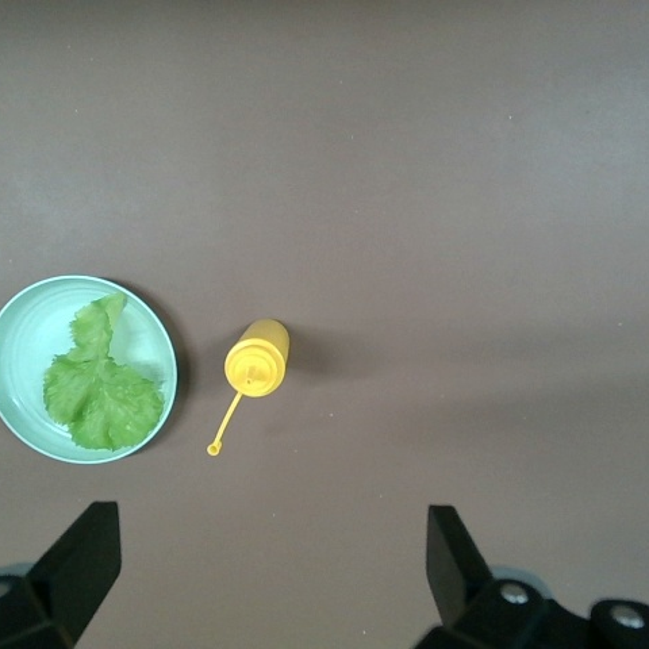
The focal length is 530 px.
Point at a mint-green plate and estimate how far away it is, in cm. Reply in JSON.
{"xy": [29, 334], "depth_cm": 54.7}
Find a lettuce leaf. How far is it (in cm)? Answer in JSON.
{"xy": [110, 406], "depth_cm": 55.0}
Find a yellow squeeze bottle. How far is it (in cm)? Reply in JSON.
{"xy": [257, 358], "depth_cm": 40.7}
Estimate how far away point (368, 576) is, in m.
0.596
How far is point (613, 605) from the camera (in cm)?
10.0
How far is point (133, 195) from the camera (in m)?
0.533
